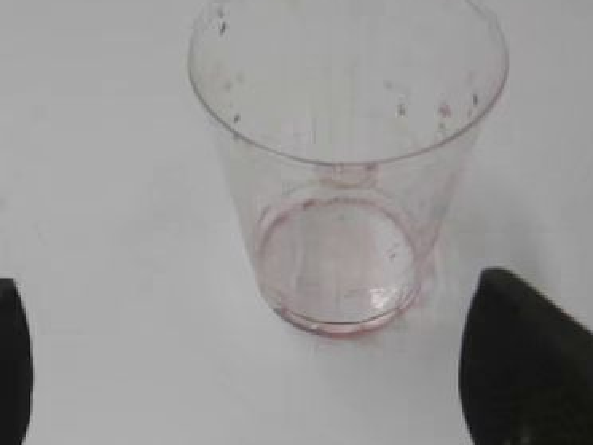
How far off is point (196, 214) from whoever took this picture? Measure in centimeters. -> It's 26.4 cm away.
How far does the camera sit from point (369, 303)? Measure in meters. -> 0.224 m, roughly.
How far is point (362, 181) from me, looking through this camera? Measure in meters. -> I'd say 0.166 m.
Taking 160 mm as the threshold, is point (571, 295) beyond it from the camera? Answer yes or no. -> Yes.
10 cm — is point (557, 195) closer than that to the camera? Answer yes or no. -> No.
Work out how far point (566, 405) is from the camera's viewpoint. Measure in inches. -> 3.7 in.
